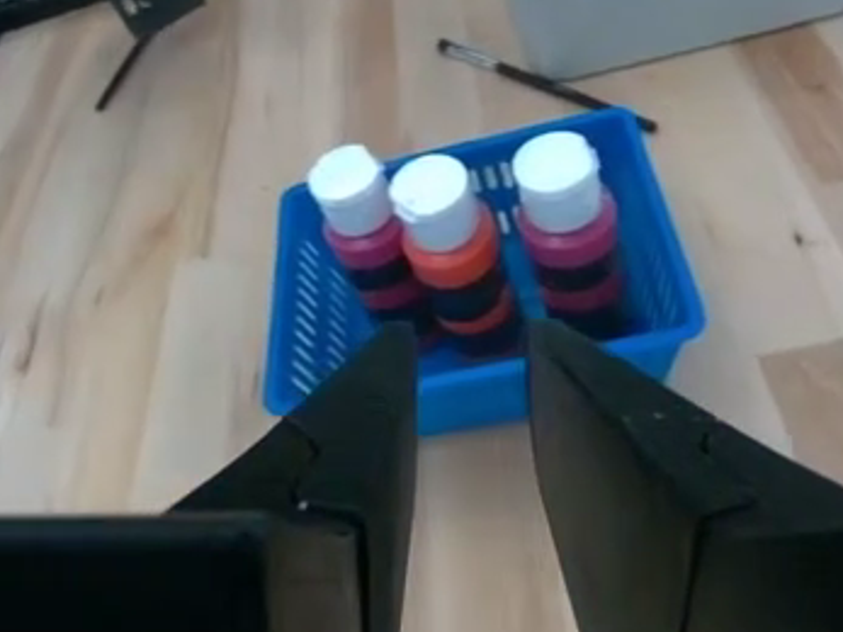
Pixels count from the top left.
- left or right to line up w/ the blue basket @ (319, 322)?
- left
- What forward advance puts the fingertips level with the blue basket @ (319, 322)?
- about 198mm
